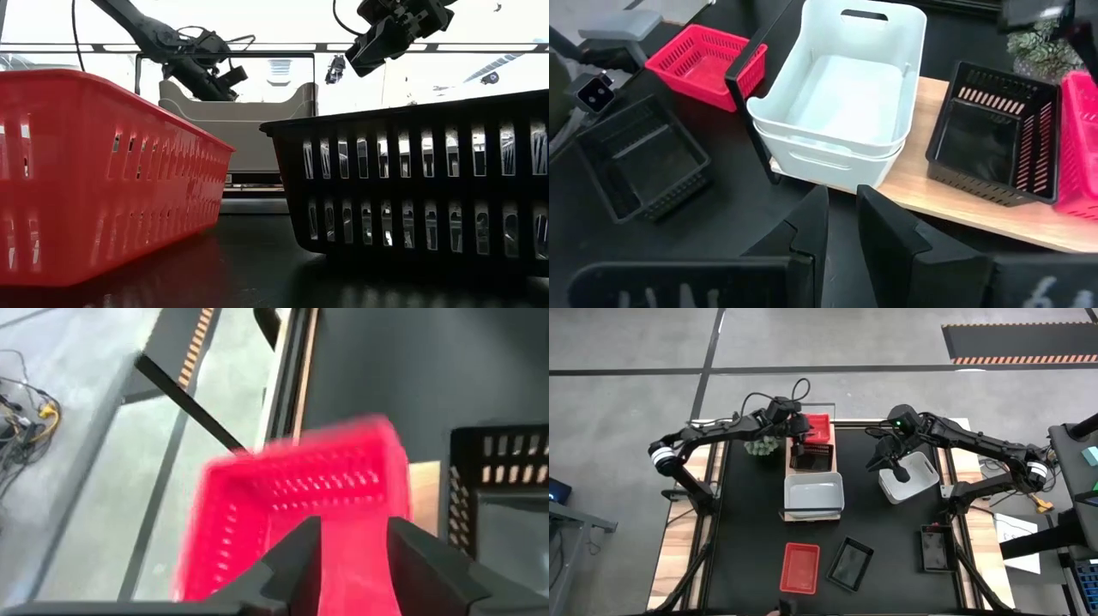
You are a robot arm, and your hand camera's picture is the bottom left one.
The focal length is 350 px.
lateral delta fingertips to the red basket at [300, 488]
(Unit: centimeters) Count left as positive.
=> +2.5
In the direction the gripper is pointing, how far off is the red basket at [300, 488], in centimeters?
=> 9.6
